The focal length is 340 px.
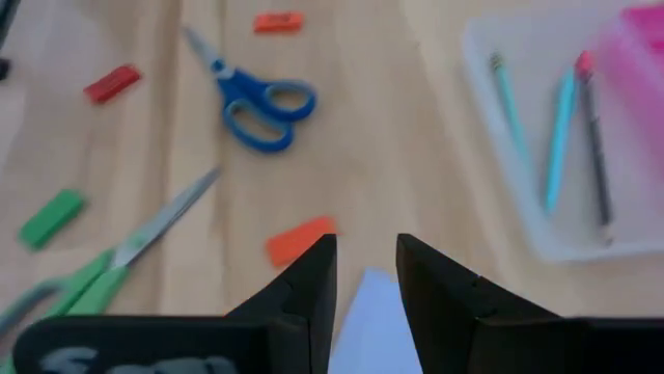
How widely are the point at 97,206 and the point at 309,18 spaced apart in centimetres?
26.6

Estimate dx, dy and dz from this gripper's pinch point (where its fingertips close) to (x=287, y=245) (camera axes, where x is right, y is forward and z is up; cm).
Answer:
(-4.3, 12.7, -2.1)

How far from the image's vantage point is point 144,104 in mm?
305

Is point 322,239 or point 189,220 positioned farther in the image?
point 189,220

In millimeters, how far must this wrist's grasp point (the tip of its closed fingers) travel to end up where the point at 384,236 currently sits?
138

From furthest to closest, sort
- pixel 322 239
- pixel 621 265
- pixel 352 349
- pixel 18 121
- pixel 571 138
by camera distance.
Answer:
pixel 18 121, pixel 571 138, pixel 621 265, pixel 352 349, pixel 322 239

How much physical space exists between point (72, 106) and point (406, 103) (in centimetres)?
30.6

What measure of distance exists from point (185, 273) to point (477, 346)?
0.222 metres

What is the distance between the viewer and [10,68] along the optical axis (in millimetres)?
330

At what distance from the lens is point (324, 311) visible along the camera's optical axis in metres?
0.074

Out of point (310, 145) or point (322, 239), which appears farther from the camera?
point (310, 145)

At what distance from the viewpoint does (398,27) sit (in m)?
0.340

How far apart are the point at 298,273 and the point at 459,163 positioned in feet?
0.738

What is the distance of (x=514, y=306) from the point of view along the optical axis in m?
0.061

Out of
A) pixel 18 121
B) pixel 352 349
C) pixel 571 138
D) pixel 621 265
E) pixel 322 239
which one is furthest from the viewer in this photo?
pixel 18 121

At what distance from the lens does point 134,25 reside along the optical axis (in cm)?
35.3

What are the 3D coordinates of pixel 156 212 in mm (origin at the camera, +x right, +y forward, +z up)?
(-136, 257, -18)

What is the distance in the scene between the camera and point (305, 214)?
0.253 metres

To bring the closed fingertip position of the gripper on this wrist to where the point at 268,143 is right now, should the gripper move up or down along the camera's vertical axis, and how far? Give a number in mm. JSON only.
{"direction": "up", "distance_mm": 55}

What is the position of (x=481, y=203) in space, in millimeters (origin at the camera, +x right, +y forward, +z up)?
(112, 253, -11)

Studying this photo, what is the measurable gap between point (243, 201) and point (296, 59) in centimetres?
15.3

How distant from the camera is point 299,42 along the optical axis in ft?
1.099

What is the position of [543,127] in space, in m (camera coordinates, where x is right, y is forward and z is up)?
(0.176, 0.279, 0.052)

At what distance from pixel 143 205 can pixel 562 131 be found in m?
0.337

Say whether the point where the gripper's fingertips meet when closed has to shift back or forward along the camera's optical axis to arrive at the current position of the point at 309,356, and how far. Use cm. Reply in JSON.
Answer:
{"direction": "back", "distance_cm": 5.1}

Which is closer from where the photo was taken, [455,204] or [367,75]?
[455,204]

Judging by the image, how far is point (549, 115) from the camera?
0.931ft
